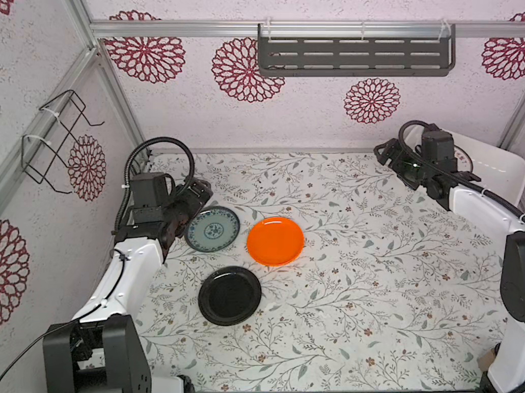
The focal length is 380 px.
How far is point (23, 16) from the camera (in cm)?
75.2
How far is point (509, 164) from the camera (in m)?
1.17
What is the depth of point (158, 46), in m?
1.00
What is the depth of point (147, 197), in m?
0.67
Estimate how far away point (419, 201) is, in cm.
111.5
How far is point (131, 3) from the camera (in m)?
0.92
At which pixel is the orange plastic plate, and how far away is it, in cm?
(273, 241), 102.9 cm
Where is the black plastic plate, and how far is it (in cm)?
(229, 295), 90.6 cm
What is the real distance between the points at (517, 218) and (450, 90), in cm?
66.2
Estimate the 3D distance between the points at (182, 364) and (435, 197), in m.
0.64
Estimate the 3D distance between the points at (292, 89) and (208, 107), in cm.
26.4
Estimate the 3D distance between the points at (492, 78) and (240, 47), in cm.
72.1
